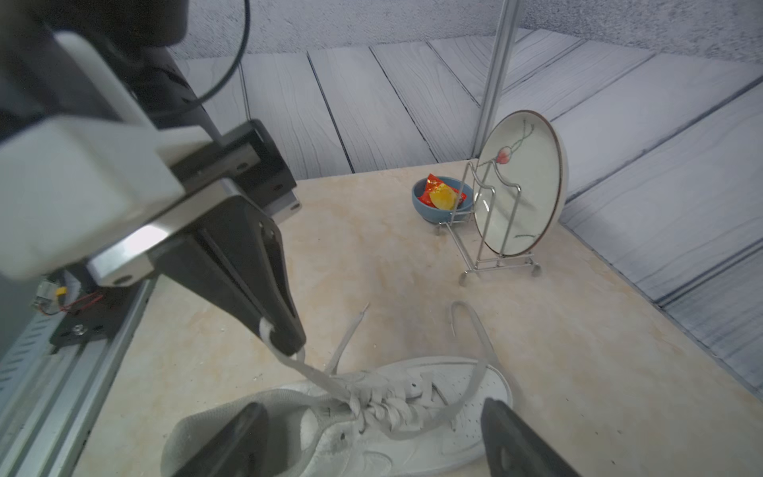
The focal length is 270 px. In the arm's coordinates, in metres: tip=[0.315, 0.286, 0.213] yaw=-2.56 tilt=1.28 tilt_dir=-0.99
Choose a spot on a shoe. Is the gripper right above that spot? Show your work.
Shoe: at (388, 421)
Going straight down, the gripper lands: below the picture
Gap right in the picture: about 0.010 m
Gap up in the picture: about 0.032 m
Picture right, in the arm's axes = (cos(yaw), sin(yaw)) = (cos(-2.56), sin(-2.56)) = (-0.836, -0.549)
Picture up, in the arm's axes = (-sin(yaw), cos(yaw)) = (0.549, -0.836)
Move = gap right * picture right + gap up * picture up = 0.010 * (-0.836, -0.549) + 0.032 * (0.549, -0.836) = (0.009, -0.032) m
New position = tip + move = (0.315, 0.286) + (0.009, -0.032) = (0.324, 0.254) m
Length of the move = sqrt(0.009^2 + (-0.032)^2) = 0.033 m
Lined up (within 0.02 m)? 0.033 >= 0.02, so no
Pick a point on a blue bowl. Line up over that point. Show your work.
Blue bowl: at (433, 214)
Going straight down, the gripper lands: below the picture
Gap right in the picture: about 0.099 m
Gap up in the picture: about 0.355 m
Picture right, in the arm's axes = (cos(yaw), sin(yaw)) = (cos(-2.56), sin(-2.56)) = (-0.836, -0.549)
Picture up, in the arm's axes = (-sin(yaw), cos(yaw)) = (0.549, -0.836)
Move = gap right * picture right + gap up * picture up = 0.099 * (-0.836, -0.549) + 0.355 * (0.549, -0.836) = (0.112, -0.351) m
New position = tip + move = (0.315, 0.286) + (0.112, -0.351) = (0.427, -0.065) m
Length of the move = sqrt(0.112^2 + (-0.351)^2) = 0.368 m
Lined up to begin with (within 0.02 m)? 0.368 >= 0.02, so no
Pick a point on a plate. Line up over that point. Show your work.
Plate: at (531, 164)
Going straight down, the gripper lands: below the picture
Gap right in the picture: about 0.186 m
Gap up in the picture: about 0.274 m
Picture right, in the arm's axes = (cos(yaw), sin(yaw)) = (cos(-2.56), sin(-2.56)) = (-0.836, -0.549)
Picture up, in the arm's axes = (-sin(yaw), cos(yaw)) = (0.549, -0.836)
Move = gap right * picture right + gap up * picture up = 0.186 * (-0.836, -0.549) + 0.274 * (0.549, -0.836) = (-0.005, -0.331) m
New position = tip + move = (0.315, 0.286) + (-0.005, -0.331) = (0.310, -0.045) m
Length of the move = sqrt((-0.005)^2 + (-0.331)^2) = 0.331 m
Lined up to begin with (within 0.02 m)? 0.331 >= 0.02, so no
